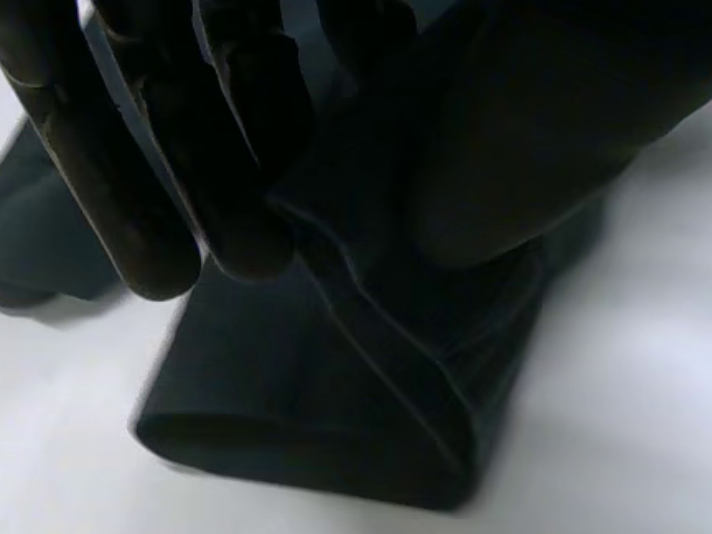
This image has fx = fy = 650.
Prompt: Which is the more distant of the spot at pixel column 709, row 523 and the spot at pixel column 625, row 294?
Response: the spot at pixel column 625, row 294

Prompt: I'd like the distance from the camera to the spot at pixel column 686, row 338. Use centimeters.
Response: 20.3 centimetres

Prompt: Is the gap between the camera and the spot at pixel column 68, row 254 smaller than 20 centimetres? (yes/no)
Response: no

